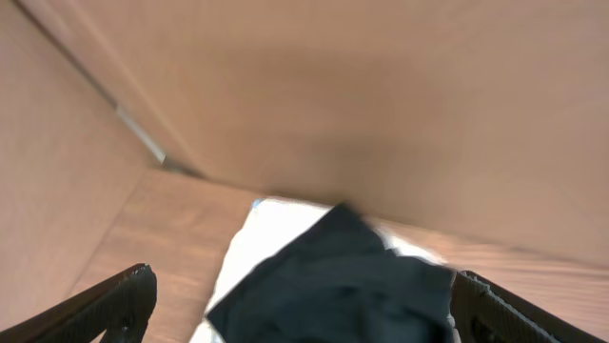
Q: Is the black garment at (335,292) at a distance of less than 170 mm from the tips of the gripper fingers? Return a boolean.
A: false
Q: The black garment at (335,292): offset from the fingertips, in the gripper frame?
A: right: 29 mm; down: 164 mm; forward: 147 mm
